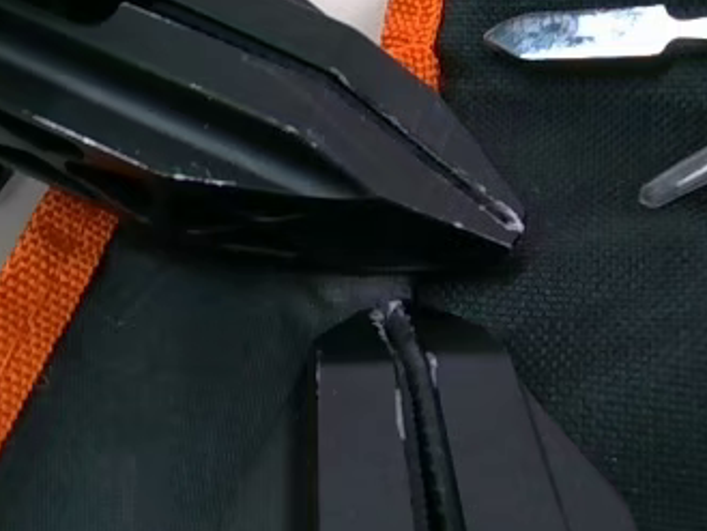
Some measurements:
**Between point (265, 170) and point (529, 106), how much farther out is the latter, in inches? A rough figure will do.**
The extra depth of point (529, 106) over point (265, 170) is 1 in.

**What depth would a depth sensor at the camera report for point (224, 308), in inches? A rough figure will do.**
The distance from the camera to point (224, 308) comes out to 4 in.

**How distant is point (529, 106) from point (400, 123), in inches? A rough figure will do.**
Measured in 3D, the distance from point (400, 123) to point (529, 106) is 1 in.

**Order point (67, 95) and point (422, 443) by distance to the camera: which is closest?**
In this photo, of point (67, 95) and point (422, 443), the one closer to the camera is point (422, 443).

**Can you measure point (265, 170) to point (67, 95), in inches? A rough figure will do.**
The distance from point (265, 170) to point (67, 95) is 1 in.

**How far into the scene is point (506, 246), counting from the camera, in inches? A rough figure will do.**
The depth at point (506, 246) is 4 in.

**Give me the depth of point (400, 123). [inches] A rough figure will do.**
The distance between the lens and point (400, 123) is 4 in.

